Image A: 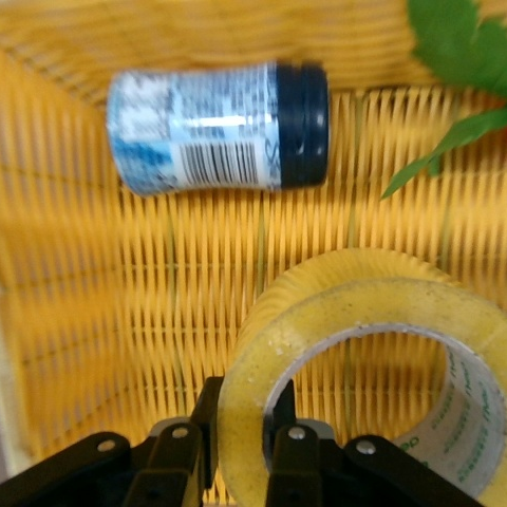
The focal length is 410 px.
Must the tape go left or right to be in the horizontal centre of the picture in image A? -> left
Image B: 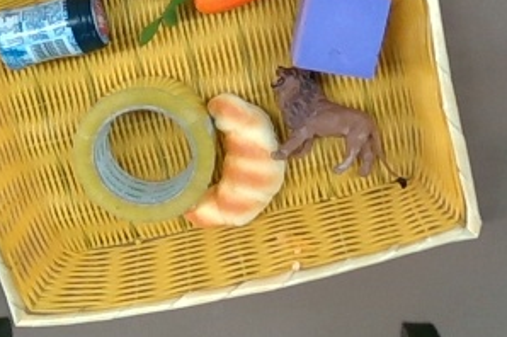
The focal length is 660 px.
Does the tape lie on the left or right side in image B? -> left
